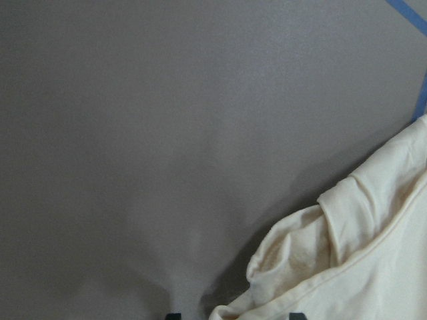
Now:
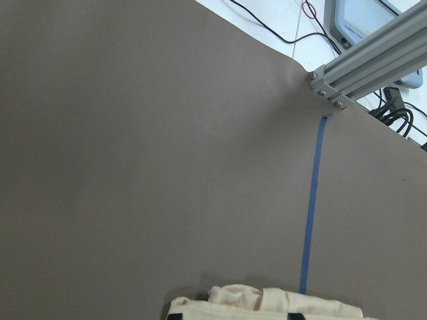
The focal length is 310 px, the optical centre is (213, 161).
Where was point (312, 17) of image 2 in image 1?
out of view
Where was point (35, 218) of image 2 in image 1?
out of view
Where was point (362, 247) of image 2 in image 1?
out of view
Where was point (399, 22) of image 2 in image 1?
out of view
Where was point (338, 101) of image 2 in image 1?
out of view
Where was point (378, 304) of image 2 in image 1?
out of view
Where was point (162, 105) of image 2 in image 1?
out of view
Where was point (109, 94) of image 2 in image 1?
out of view
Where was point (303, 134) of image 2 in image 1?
out of view
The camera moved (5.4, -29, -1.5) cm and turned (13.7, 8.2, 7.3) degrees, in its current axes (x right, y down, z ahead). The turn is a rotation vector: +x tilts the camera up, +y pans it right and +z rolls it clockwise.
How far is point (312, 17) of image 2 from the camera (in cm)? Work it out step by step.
Match in image 1: out of view, so can't triangulate
Depth by eye ≈ 67.3 cm
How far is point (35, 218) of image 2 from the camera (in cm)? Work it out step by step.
Match in image 1: out of view, so can't triangulate
Depth by eye ≈ 23.7 cm
